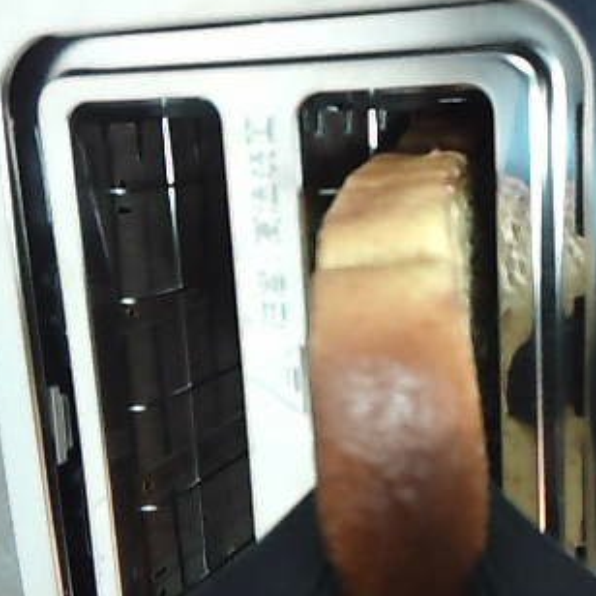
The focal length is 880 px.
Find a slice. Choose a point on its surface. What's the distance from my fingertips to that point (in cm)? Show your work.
Where the fingertips would meet: at (402, 467), depth ≈ 13.3 cm
Slice: at (393, 403), depth ≈ 8.5 cm
Forward = object depth - fingertip depth = 8.5 - 13.3 = -4.8 cm
Right of the fingertips ≈ -0.1 cm
Down from the fingertips ≈ -1.6 cm
Total distance = sqrt(forward^2 + right^2 + down^2) = sqrt((-4.8)^2 + (-0.1)^2 + (-1.6)^2) = 5.1 cm
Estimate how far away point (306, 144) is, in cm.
15.9
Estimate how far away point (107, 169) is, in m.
0.188
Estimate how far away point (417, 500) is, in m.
0.086
